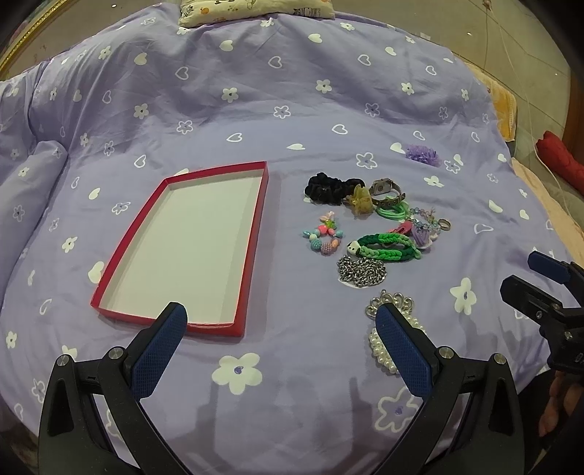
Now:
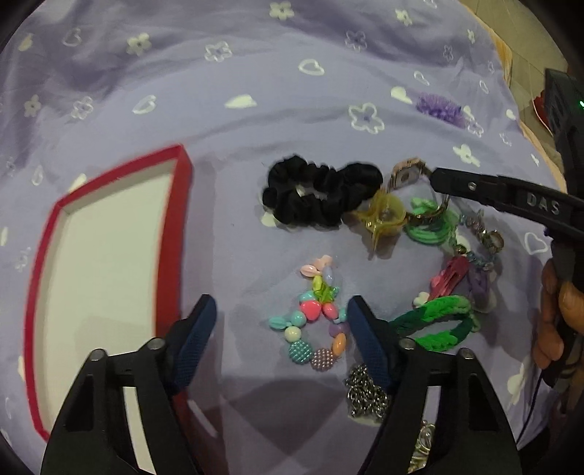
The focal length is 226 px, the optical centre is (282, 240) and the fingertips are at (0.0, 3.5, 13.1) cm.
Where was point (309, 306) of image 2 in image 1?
[322, 227]
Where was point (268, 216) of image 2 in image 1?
[307, 198]
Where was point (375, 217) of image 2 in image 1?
[356, 198]
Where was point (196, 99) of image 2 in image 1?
[269, 140]
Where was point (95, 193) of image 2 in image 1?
[197, 179]
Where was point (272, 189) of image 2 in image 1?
[310, 186]
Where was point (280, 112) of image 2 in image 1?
[318, 154]
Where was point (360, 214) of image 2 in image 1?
[349, 197]
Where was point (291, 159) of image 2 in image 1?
[320, 174]
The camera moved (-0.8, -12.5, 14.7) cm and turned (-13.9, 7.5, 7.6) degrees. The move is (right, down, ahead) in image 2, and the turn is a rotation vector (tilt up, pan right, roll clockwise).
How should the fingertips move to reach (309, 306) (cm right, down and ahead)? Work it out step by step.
In image 1: (322, 227)
Lens distortion: small
Without the rotation = (322, 227) rotated by (13.9, -7.5, -7.6) degrees = (287, 167)
Disparity in y = 167 − 306 = -139 px
Pixels from centre = 167 − 240 = -73 px
Depth = (focal length × move down − pixels from centre × move ahead) ÷ disparity = (226 × (-12.5) − (-73) × 14.7) ÷ (-139) = (-2825 − (-1073.1)) ÷ (-139) = -1751.9 ÷ (-139) = 12.6 cm
Right of the camera ≈ 1.6 cm
Down from the camera ≈ 3.8 cm
Offset = (right, down, depth) − fingertips = (1.6, 3.8, 12.6) − (0.0, 3.5, 13.1) = (1.6, 0.3, -0.5) cm
If I closed now, would that point be between the fingertips? yes
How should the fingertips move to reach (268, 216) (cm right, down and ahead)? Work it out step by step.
In image 1: (307, 198)
Lens distortion: small
Without the rotation = (307, 198) rotated by (13.9, -7.5, -7.6) degrees = (268, 137)
Disparity in y = 137 − 216 = -79 px
Pixels from centre = 137 − 240 = -103 px
Depth = (focal length × move down − pixels from centre × move ahead) ÷ disparity = (226 × (-12.5) − (-103) × 14.7) ÷ (-79) = (-2825 − (-1514.1)) ÷ (-79) = -1310.9 ÷ (-79) = 16.6 cm
Right of the camera = (x − centre x) × depth ÷ focal length = (268 − 282) × 16.6 ÷ 226 = -1.0 cm
Down from the camera = (y − centre y) × depth ÷ focal length = (216 − 240) × 16.6 ÷ 226 = -1.8 cm
Offset = (right, down, depth) − fingertips = (-1.0, -1.8, 16.6) − (0.0, 3.5, 13.1) = (-1.0, -5.3, 3.5) cm
If I closed now, would that point be between the fingertips? no
